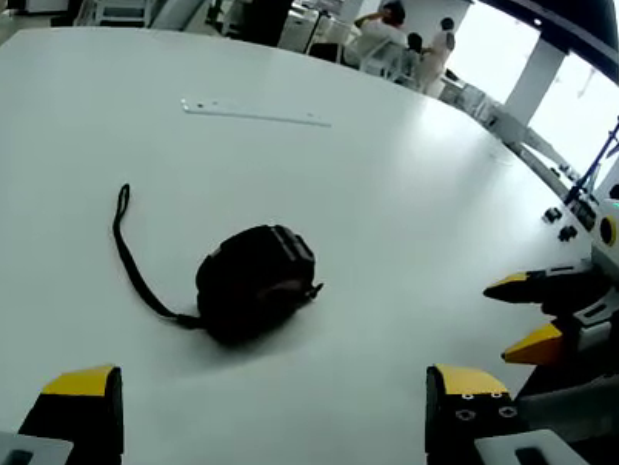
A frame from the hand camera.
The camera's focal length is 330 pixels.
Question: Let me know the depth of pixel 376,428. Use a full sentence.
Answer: In camera coordinates, pixel 376,428 has a depth of 0.230 meters.

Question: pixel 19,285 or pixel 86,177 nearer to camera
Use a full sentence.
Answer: Comparing pixel 19,285 and pixel 86,177, the smaller distance from the camera belongs to pixel 19,285.

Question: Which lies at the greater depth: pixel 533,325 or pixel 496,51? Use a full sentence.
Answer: Comparing pixel 496,51 and pixel 533,325, the more distant object is pixel 496,51.

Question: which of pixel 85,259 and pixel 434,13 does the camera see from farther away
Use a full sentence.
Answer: Of pixel 85,259 and pixel 434,13, the more remote from the camera is pixel 434,13.

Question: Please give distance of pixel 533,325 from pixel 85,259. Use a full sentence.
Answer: The distance from pixel 533,325 to pixel 85,259 is 0.602 meters.

